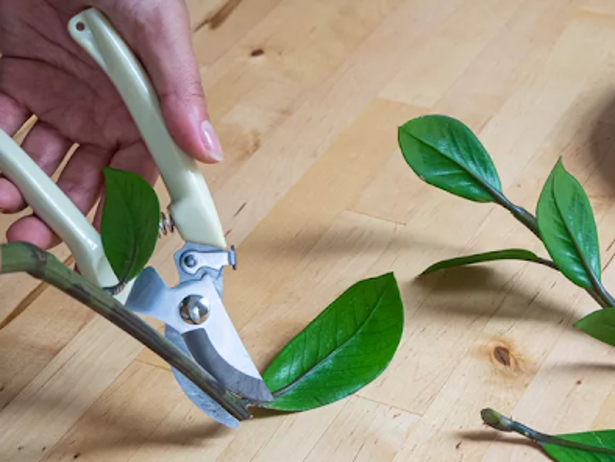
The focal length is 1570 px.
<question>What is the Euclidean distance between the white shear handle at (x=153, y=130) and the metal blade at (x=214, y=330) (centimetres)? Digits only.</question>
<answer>8.2</answer>
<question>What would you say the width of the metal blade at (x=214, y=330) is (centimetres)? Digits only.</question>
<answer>2.0</answer>
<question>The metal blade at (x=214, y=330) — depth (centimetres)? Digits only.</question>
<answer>59.2</answer>
